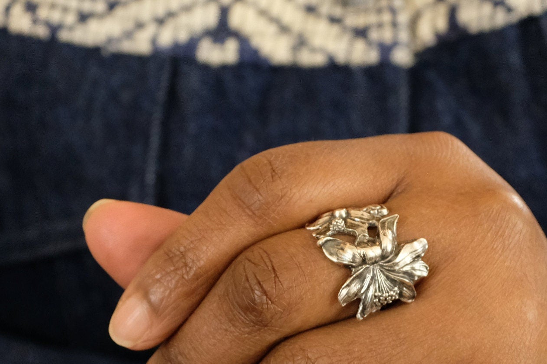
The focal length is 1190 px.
Any idea how wide the sterling silver floral ring seen at (371, 257) is? A rough figure will do.
23 mm
At what distance from the camera does the sterling silver floral ring seen at (371, 257) appear?
A: 220 mm
B: 111 mm
A
